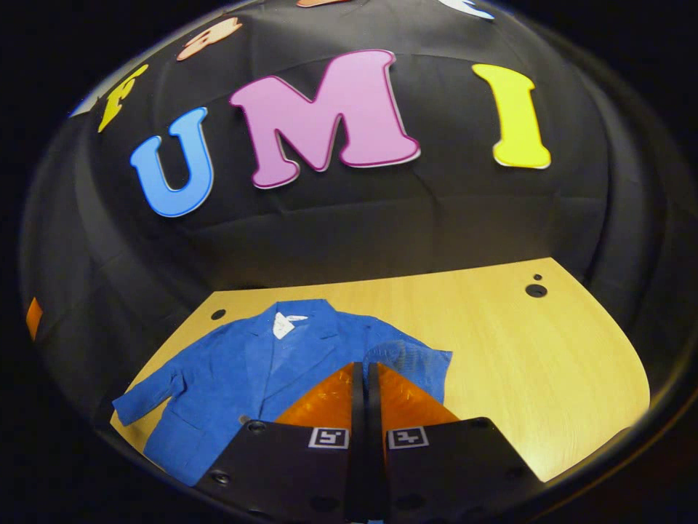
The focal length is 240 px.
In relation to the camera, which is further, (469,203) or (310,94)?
(469,203)

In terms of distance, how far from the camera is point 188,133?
385 mm

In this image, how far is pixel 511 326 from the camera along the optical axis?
335mm

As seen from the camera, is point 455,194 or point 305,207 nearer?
point 455,194

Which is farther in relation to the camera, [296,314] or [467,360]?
[296,314]

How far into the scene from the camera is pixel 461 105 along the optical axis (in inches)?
11.89

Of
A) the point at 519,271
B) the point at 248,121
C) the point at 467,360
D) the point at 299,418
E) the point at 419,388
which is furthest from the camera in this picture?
the point at 519,271

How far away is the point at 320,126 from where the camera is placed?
1.225 feet

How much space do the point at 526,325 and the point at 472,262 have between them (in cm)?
24.8

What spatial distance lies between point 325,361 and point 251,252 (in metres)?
0.393

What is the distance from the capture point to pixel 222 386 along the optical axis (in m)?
0.338

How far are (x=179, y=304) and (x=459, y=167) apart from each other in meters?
1.130

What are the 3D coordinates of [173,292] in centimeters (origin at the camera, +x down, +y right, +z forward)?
(13.8, -74.8, 77.9)

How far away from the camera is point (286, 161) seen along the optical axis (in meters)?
0.425

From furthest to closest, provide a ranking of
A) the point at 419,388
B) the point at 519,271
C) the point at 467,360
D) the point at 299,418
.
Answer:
the point at 519,271 > the point at 467,360 > the point at 419,388 > the point at 299,418

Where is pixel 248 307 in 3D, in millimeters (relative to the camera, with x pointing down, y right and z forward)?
(145, -287, 609)

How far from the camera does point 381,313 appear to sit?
1.568 feet

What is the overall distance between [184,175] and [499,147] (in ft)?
2.402

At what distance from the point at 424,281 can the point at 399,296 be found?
0.085 meters

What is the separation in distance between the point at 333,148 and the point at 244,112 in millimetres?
225

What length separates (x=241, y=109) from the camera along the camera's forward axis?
0.356m

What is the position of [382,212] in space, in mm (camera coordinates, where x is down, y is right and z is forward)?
(-119, 69, 478)

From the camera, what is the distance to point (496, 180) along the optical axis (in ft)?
1.258
